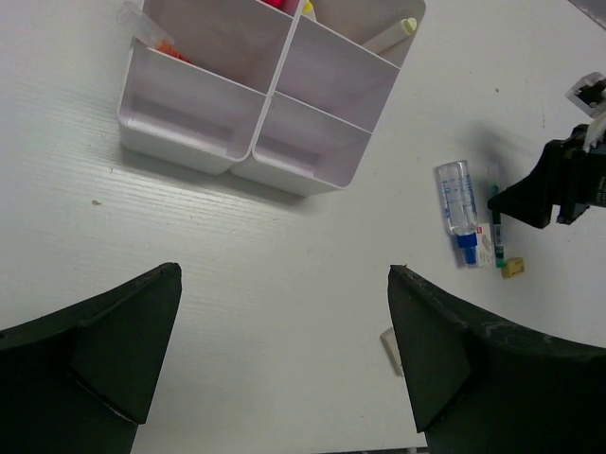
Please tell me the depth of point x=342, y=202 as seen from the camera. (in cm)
Approximately 40.2 centimeters.
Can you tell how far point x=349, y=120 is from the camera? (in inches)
Approximately 13.6 inches.
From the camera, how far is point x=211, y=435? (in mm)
Approximately 332 millimeters.
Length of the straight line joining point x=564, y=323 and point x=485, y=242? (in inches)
Approximately 9.2 inches.
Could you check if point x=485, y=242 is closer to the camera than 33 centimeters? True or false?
False.
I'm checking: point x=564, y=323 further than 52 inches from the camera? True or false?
False.
